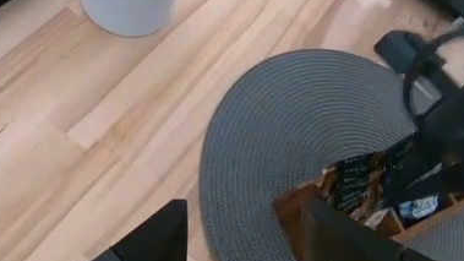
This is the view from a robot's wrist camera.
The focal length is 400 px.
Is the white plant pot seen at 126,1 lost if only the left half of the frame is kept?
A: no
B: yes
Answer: A: no
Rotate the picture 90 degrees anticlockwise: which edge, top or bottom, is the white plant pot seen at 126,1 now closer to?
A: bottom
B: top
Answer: A: bottom
